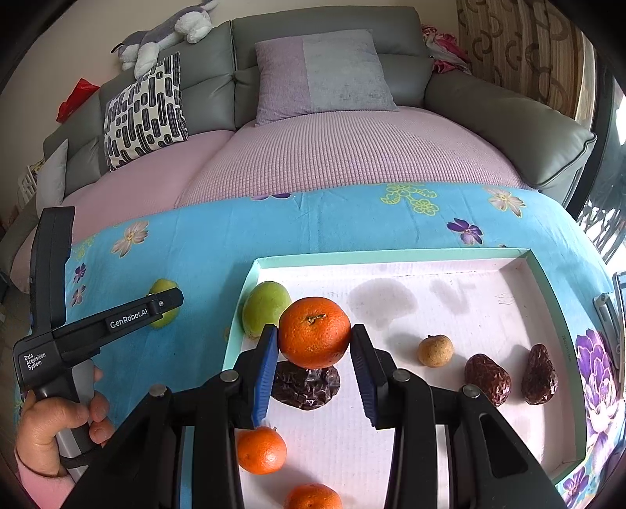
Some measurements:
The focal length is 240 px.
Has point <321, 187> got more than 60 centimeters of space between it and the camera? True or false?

false

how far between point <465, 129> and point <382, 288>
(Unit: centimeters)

roughly 55.5 centimeters

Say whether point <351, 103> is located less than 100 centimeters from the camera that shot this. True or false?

true

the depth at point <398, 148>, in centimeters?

roughly 37.6 centimeters

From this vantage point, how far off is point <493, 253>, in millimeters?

roughly 185 millimeters

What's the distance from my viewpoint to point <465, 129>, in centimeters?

roughly 44.5 centimeters

